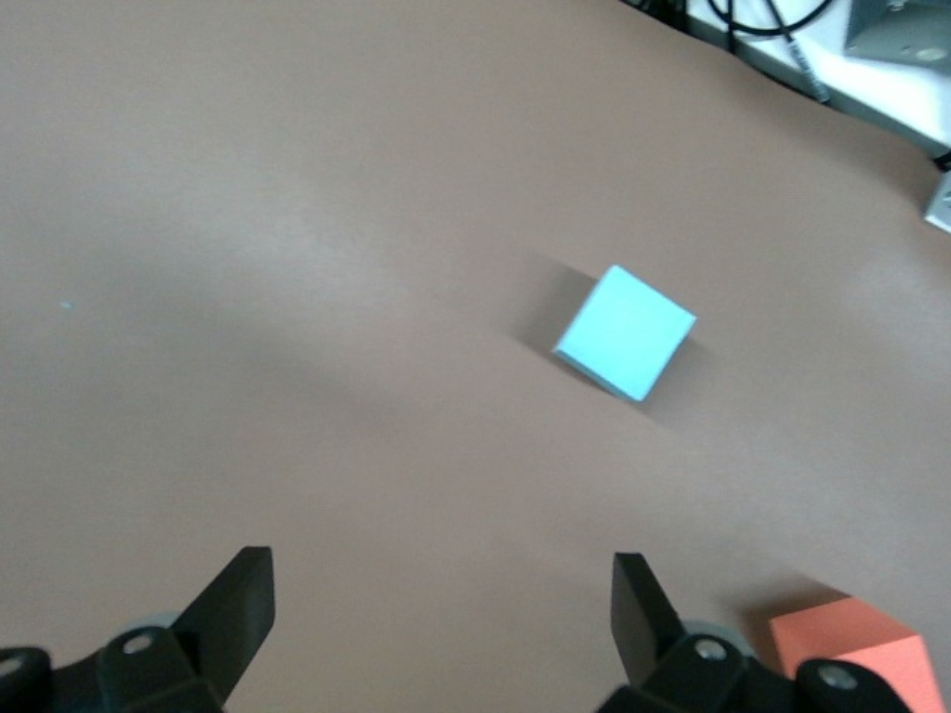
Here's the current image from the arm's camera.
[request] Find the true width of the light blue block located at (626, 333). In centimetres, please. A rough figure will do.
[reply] roughly 6 cm
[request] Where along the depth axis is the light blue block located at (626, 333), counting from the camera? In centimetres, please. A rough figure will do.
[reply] roughly 35 cm
